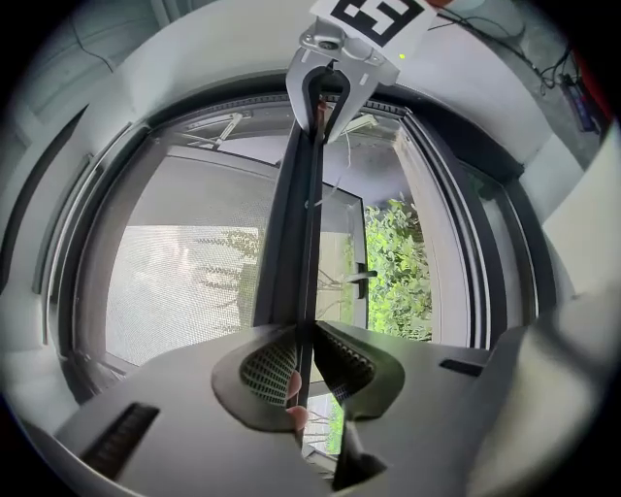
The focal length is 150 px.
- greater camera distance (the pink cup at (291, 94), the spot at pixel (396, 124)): No pink cup in view.
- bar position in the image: (309, 223)
